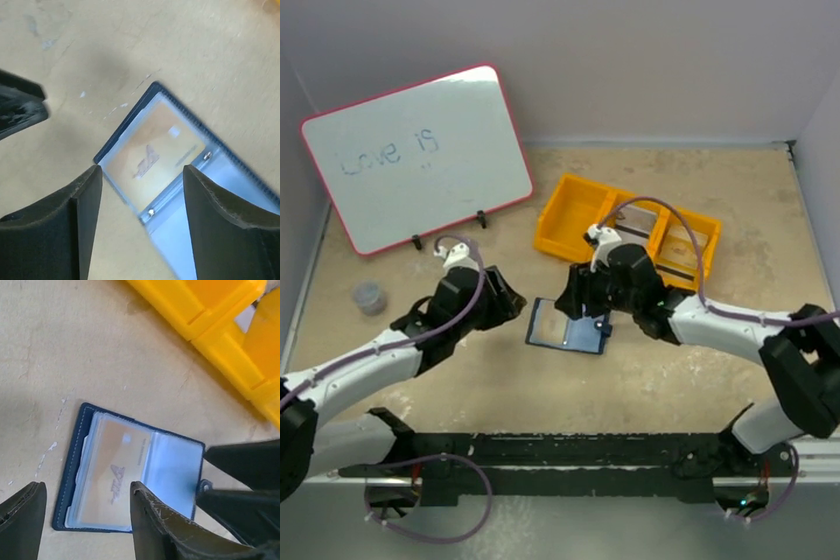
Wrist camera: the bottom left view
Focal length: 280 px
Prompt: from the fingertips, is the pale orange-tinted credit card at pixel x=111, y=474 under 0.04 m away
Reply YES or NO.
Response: NO.

